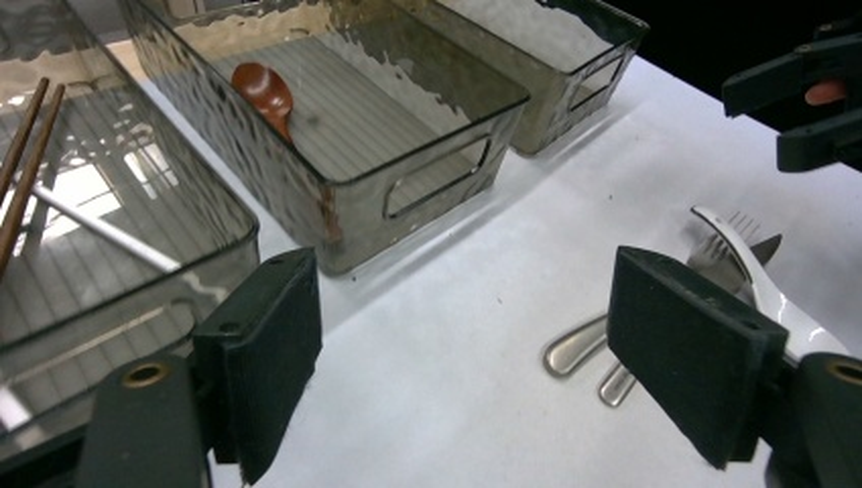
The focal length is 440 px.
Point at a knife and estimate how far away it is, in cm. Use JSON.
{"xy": [576, 346], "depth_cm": 25.4}
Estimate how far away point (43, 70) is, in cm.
29.9
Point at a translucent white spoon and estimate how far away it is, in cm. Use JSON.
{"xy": [812, 340], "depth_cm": 28.1}
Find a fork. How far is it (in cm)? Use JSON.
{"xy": [710, 251], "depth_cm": 31.7}
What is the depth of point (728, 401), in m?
0.069
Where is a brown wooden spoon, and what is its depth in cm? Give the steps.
Location: (259, 84)
Edge pixels: (239, 65), (290, 115)
Apparent span = √((290 - 239)² + (115 - 65)²) = 71 px
Actual span ≈ 5.4 cm
Distance from the camera = focal length · actual span / apparent span = 440 · 5.4 / 71 = 33.5 cm
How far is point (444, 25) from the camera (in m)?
0.342
